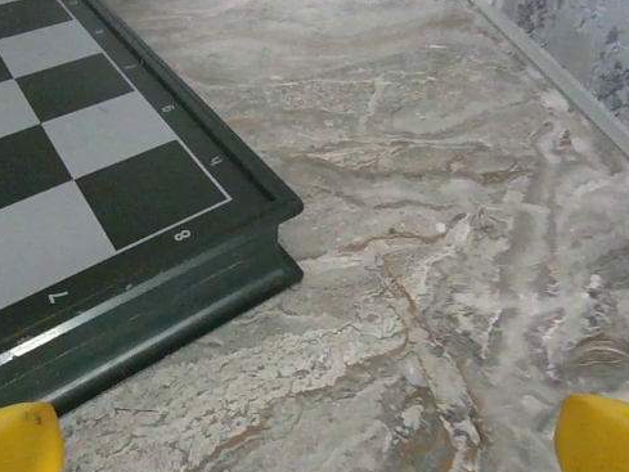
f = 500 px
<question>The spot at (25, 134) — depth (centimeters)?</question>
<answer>Roughly 18.9 cm.</answer>
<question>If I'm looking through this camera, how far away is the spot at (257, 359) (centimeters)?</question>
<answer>Roughly 17.5 cm.</answer>
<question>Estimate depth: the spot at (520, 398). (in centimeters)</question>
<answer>I'd estimate 16.8 cm.</answer>
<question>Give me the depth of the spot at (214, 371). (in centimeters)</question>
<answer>Looks like 17.2 cm.</answer>
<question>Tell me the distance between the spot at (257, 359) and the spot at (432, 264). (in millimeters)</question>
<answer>Somewhere around 80 mm.</answer>
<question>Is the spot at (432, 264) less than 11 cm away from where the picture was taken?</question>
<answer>No</answer>
